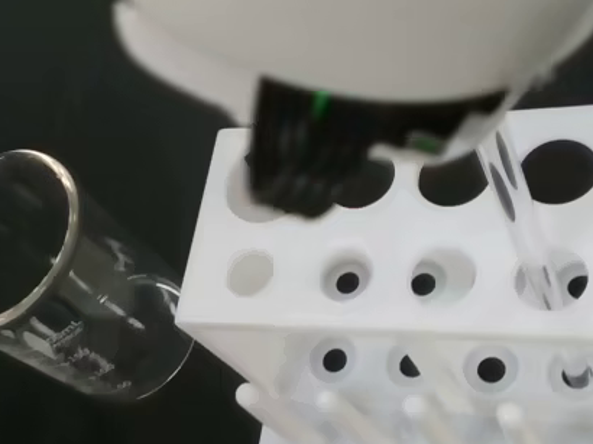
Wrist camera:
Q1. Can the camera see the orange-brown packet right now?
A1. no

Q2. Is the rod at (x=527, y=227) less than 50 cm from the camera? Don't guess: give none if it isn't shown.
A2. yes

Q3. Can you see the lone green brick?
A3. no

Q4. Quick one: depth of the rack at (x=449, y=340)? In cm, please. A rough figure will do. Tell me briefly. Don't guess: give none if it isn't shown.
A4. Close to 26 cm.

